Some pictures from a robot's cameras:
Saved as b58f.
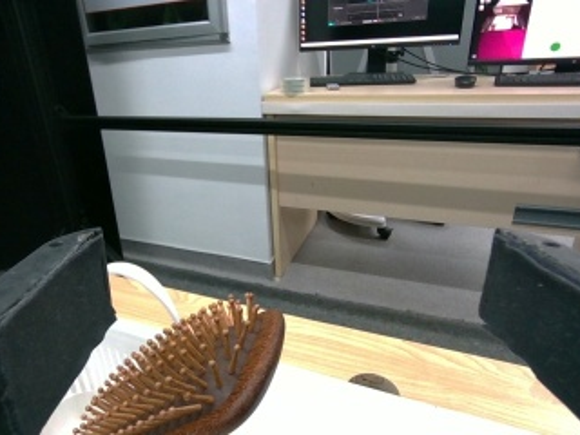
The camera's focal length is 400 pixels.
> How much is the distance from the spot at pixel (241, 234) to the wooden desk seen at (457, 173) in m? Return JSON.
{"answer_m": 0.8}
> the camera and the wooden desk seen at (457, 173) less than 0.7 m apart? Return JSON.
{"answer": false}
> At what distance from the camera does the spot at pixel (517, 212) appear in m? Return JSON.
{"answer_m": 1.3}
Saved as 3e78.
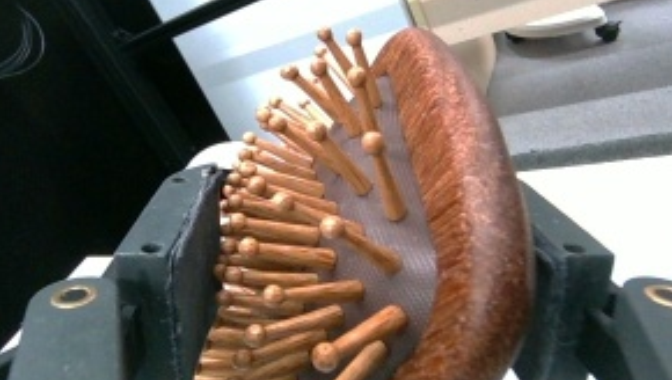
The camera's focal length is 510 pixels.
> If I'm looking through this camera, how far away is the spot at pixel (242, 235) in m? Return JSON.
{"answer_m": 0.1}
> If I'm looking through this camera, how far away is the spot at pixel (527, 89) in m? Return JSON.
{"answer_m": 1.6}
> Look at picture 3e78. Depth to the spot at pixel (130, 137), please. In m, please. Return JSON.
{"answer_m": 1.5}
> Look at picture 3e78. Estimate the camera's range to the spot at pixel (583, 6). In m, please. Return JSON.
{"answer_m": 1.2}
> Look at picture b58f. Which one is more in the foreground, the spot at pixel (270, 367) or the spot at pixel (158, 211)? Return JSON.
{"answer": "spot at pixel (270, 367)"}
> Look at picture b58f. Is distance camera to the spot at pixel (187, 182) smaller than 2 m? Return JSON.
{"answer": true}
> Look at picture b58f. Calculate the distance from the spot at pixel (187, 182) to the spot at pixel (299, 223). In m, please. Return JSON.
{"answer_m": 0.6}
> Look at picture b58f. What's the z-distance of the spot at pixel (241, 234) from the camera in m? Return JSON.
{"answer_m": 1.6}
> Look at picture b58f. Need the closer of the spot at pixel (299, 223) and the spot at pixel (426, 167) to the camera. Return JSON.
{"answer": "spot at pixel (426, 167)"}
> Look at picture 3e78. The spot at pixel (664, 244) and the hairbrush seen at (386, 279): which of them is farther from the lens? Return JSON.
{"answer": "spot at pixel (664, 244)"}
